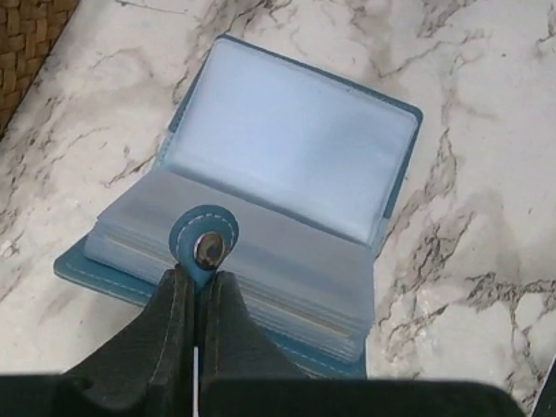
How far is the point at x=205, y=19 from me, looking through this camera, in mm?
262 mm
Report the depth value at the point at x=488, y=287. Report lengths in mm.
234 mm
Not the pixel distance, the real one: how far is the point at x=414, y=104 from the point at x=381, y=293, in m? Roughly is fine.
0.09 m
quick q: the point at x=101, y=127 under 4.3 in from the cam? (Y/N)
N
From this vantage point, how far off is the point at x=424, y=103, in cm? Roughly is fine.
26 cm
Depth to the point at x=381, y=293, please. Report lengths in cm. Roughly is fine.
23 cm
